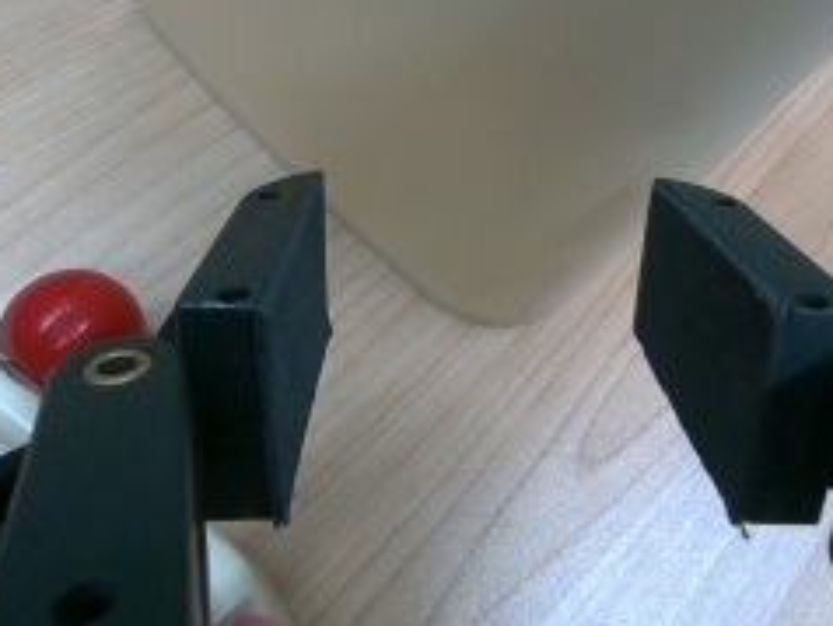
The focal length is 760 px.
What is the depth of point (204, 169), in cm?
17.6
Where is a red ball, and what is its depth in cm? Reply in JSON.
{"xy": [75, 309], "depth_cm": 13.4}
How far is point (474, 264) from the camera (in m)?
0.149
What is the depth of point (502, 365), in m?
0.166
